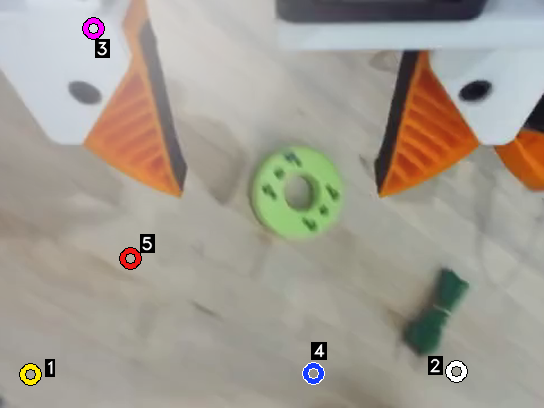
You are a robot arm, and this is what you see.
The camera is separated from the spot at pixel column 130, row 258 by 35.3 centimetres.
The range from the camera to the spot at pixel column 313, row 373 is 40.5 centimetres.
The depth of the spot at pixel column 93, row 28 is 9.7 centimetres.
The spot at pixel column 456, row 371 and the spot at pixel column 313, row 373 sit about 18.4 centimetres from each other.
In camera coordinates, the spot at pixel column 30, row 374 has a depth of 32.4 centimetres.
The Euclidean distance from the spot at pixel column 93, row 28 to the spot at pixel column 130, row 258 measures 28.1 centimetres.
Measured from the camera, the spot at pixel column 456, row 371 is 46.5 centimetres away.
